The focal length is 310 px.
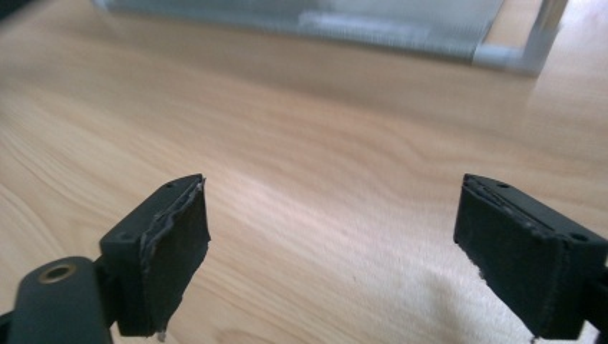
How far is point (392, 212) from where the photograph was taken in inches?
5.94

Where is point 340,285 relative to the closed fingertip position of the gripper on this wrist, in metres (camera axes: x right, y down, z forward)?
(0.008, 0.044, 0.026)

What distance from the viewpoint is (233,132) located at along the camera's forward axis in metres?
0.208

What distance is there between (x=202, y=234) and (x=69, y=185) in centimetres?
18.6

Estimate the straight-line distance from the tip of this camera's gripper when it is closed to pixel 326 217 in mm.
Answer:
49

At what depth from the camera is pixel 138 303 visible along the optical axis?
6.4cm

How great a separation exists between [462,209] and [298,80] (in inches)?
6.22

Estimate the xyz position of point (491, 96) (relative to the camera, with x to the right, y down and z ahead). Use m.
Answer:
(0.105, -0.042, 0.174)

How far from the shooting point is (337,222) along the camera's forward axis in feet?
0.509

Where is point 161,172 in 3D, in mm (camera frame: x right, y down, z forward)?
(-93, 1, 203)

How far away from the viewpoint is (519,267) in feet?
0.236

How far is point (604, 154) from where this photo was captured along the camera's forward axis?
0.464 feet

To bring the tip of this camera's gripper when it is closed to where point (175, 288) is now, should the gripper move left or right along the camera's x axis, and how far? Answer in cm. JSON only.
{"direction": "left", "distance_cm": 4.0}

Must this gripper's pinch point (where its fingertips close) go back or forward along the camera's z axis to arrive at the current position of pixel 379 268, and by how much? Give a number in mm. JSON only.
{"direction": "forward", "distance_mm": 26}

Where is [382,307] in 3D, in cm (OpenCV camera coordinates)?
(3.3, 5.7, 12.9)

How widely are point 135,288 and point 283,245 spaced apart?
9.6cm

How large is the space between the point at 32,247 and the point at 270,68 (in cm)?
19.8

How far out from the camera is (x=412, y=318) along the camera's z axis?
12.5cm

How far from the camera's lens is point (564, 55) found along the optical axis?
17.7cm

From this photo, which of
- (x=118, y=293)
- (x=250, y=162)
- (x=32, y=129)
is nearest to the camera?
(x=118, y=293)

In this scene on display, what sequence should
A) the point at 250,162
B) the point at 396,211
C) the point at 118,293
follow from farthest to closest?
the point at 250,162 > the point at 396,211 > the point at 118,293

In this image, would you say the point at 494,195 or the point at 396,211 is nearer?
the point at 494,195

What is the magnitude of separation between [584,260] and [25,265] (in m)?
0.261

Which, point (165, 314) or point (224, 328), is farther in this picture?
point (224, 328)

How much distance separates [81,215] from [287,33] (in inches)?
7.94

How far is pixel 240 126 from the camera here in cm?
21.0

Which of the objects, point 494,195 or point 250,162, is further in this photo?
point 250,162
